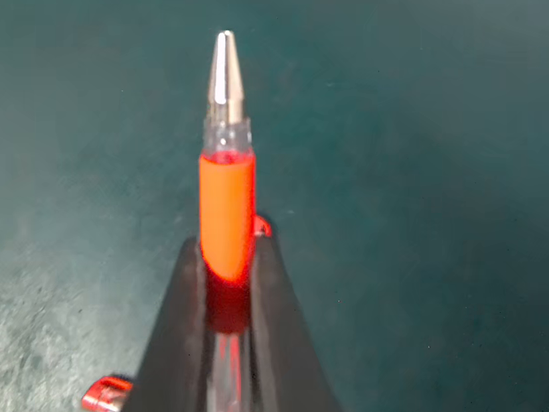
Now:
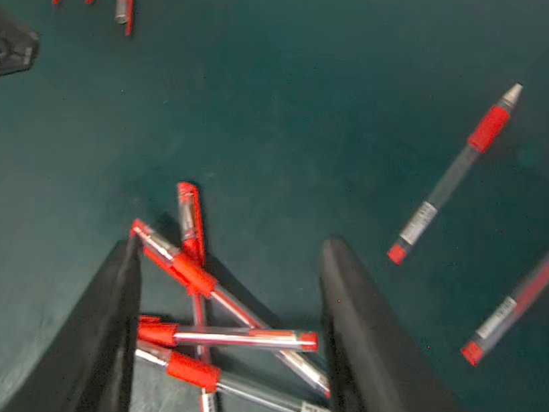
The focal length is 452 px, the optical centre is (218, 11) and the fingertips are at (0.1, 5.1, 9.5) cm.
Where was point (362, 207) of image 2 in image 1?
[519, 323]
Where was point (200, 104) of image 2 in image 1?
[281, 109]
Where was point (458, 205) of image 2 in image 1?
out of view
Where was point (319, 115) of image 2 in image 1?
[453, 169]
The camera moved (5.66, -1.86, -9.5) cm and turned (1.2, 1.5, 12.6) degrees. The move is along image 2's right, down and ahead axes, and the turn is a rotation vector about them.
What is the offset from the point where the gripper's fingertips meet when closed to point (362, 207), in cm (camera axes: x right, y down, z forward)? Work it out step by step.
Match in image 1: (519, 323)
Lens distortion: small
Without the rotation = (519, 323) rotated by (-1.2, -1.5, -12.6) degrees = (567, 259)
Parallax in x = 567 − 362 = 205 px
Pixels from centre = 567 − 218 = 349 px
Depth = (focal length × move right − pixels from centre × move ahead) ÷ parallax = (452 × 5.66 − 349 × (-9.5)) ÷ 205 = (2558.32 − (-3315.5)) ÷ 205 = 5873.82 ÷ 205 = 28.7 cm
Right of the camera ≈ 9.1 cm
Down from the camera ≈ 11.6 cm
From the fingertips = (right, down, depth) − fingertips = (9.1, 11.6, 28.7) − (0.1, 5.1, 9.5) = (9.0, 6.5, 19.2) cm
Between the fingers? no
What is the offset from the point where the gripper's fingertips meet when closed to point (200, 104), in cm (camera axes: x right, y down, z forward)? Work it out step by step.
Match in image 1: (281, 109)
Lens distortion: small
Without the rotation = (281, 109) rotated by (-1.2, -1.5, -12.6) degrees = (290, 104)
Parallax in x = 290 − 200 = 90 px
Pixels from centre = 290 − 218 = 72 px
Depth = (focal length × move right − pixels from centre × move ahead) ÷ parallax = (452 × 5.66 − 72 × (-9.5)) ÷ 90 = (2558.32 − (-684)) ÷ 90 = 3242.32 ÷ 90 = 36.0 cm
Right of the camera ≈ -1.5 cm
Down from the camera ≈ 6.9 cm
From the fingertips = (right, down, depth) − fingertips = (-1.5, 6.9, 36.0) − (0.1, 5.1, 9.5) = (-1.6, 1.8, 26.5) cm
Between the fingers? no
